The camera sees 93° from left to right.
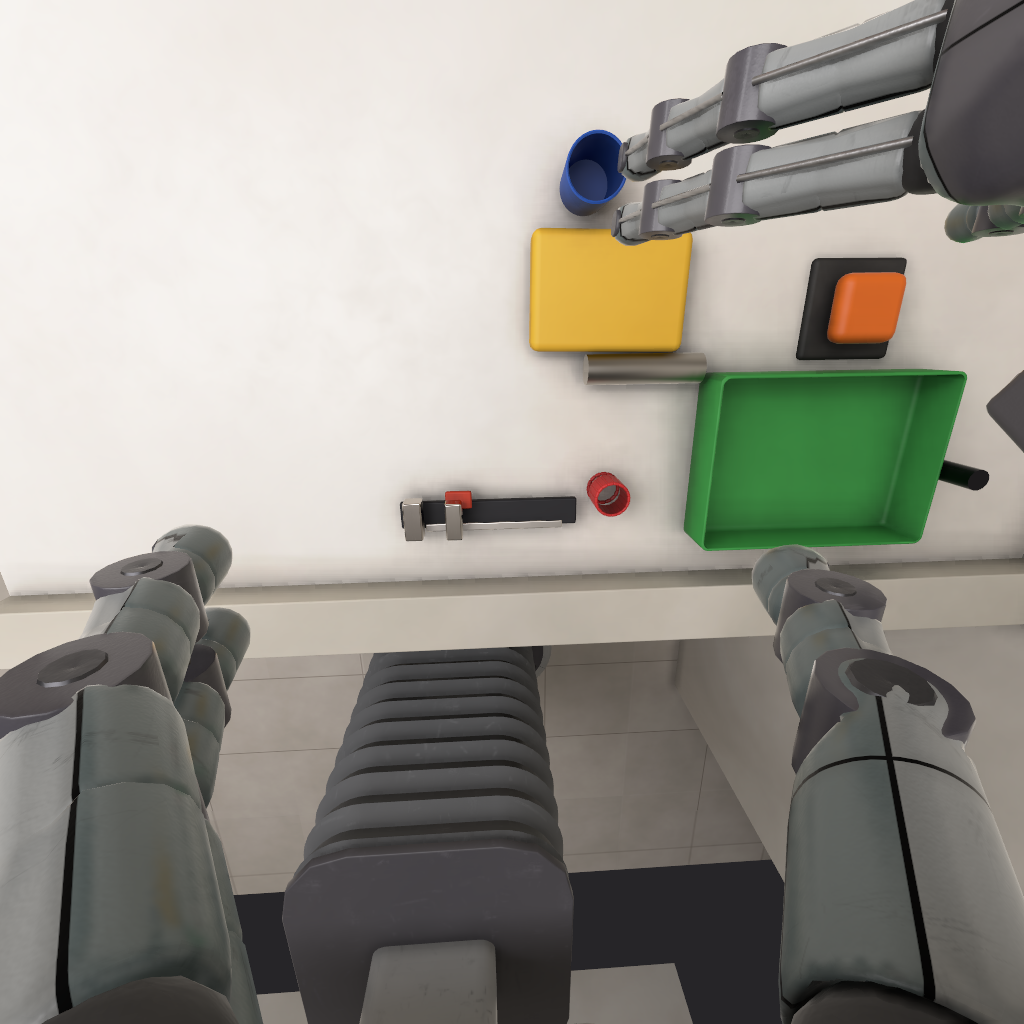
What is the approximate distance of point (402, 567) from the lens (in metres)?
0.53

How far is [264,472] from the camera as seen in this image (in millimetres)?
487

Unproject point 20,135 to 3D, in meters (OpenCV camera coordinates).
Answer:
(-0.392, -0.300, 0.388)

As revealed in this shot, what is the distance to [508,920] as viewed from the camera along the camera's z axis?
0.55 m

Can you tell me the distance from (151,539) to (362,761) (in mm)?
371

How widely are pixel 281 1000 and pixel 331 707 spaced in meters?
1.56

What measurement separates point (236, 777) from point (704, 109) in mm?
2146

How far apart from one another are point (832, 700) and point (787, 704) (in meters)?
1.16

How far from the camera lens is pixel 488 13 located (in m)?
0.38

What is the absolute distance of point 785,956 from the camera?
0.05 meters

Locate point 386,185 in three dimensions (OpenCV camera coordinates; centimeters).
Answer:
(-10.6, -27.7, 41.2)

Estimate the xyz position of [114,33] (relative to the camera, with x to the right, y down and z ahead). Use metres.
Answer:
(-0.303, -0.364, 0.370)

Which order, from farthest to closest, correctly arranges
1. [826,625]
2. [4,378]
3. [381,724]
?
1. [381,724]
2. [4,378]
3. [826,625]

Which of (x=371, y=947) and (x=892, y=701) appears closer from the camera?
(x=892, y=701)

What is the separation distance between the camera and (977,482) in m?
0.45

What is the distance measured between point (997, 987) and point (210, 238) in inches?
21.82

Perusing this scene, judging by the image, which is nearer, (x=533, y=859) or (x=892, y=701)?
(x=892, y=701)

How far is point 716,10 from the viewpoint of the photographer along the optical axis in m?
0.39

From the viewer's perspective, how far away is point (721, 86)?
14.5cm

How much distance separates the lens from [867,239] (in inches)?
17.58

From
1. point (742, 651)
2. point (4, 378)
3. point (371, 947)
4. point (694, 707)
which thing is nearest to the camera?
point (4, 378)

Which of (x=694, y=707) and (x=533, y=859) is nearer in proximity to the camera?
(x=533, y=859)

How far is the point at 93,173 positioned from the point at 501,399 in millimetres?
380
